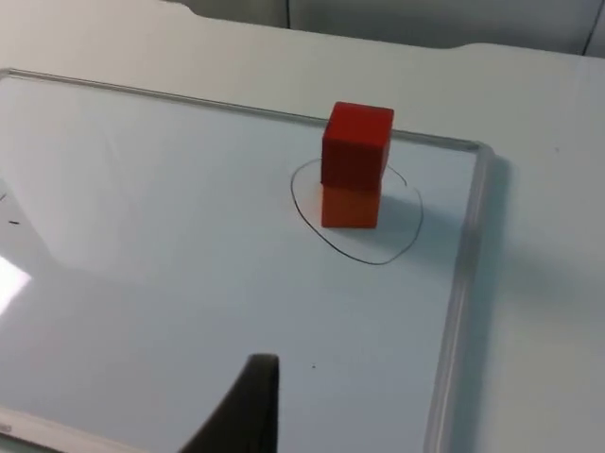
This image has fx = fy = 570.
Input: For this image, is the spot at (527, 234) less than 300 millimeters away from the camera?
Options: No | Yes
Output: No
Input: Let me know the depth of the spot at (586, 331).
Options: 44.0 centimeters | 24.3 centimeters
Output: 44.0 centimeters
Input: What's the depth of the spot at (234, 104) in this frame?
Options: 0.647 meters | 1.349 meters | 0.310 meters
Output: 0.647 meters
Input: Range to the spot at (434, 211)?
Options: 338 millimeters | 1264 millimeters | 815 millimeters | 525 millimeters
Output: 525 millimeters
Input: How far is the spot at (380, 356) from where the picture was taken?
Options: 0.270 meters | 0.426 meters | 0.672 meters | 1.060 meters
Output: 0.426 meters
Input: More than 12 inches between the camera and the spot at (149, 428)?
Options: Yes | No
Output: Yes
